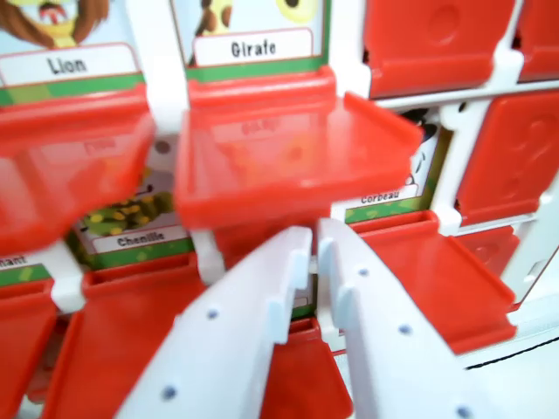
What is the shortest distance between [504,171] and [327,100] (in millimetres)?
55

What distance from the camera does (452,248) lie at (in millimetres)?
76

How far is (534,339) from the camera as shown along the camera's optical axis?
0.137 metres

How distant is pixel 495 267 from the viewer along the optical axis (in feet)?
0.335

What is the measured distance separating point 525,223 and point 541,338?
8.6 cm

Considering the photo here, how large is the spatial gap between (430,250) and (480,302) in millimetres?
16

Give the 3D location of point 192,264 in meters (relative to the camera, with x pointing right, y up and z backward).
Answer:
(-0.021, -0.016, -0.073)

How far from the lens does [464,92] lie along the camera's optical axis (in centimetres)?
6.1

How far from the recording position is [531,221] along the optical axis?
91 millimetres

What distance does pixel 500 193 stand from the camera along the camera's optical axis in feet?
0.266

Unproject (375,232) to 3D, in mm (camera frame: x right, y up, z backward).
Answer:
(25, -9, -79)

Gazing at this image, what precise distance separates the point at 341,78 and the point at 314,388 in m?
0.083

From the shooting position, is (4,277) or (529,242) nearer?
(4,277)

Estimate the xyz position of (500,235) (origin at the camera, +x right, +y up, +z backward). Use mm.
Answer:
(66, -11, -92)

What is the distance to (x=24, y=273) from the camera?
7.2 centimetres

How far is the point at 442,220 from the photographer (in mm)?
82

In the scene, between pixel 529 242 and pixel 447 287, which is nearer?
pixel 447 287

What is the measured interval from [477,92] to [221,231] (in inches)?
2.43

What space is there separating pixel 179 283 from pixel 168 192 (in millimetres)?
22

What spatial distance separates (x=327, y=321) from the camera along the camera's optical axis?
0.329ft
